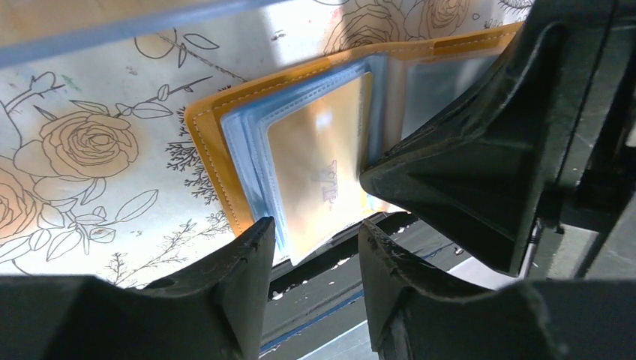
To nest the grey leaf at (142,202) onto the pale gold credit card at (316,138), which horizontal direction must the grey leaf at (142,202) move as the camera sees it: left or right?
Right
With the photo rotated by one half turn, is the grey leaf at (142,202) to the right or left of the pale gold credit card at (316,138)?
Right
